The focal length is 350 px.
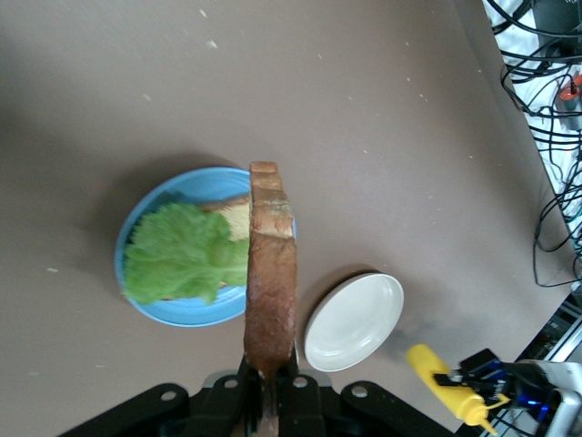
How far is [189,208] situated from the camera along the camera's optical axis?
352mm

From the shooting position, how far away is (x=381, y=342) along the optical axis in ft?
2.128

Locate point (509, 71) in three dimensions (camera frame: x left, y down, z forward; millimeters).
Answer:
(-330, -231, 535)

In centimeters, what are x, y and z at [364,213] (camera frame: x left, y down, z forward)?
(-10.3, -1.3, 51.5)

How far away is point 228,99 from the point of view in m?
0.350

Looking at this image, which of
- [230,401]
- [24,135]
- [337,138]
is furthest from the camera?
[337,138]

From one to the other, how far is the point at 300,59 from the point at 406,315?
537 mm

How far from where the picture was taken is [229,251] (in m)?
0.386

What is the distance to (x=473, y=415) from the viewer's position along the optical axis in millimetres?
503

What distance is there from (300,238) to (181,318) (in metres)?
0.179

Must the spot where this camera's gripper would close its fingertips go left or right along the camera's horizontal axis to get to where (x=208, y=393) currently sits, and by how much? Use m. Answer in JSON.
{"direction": "left", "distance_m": 0.018}

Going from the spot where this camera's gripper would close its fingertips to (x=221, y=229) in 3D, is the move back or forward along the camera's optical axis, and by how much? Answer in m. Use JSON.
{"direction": "forward", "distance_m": 0.211}

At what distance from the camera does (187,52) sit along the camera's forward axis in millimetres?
313

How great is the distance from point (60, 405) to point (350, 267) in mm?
415

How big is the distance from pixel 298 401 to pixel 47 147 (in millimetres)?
304

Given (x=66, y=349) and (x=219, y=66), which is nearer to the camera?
(x=219, y=66)

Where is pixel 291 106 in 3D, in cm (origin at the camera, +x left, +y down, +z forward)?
(0.3, -12.6, 38.5)

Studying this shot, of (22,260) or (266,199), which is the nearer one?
(266,199)

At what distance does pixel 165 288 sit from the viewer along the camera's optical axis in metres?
0.354

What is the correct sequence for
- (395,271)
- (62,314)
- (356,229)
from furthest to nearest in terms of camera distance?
(395,271) > (356,229) > (62,314)

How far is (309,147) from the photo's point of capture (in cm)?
41.9

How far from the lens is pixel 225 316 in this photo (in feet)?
1.448

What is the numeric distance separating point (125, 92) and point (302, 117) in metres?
0.182

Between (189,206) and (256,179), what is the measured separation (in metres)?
0.217

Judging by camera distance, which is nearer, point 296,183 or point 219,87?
point 219,87

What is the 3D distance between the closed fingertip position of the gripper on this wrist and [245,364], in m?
0.034

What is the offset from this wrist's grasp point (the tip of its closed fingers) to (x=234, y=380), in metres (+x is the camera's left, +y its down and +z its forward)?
(0.010, -0.009, -0.046)
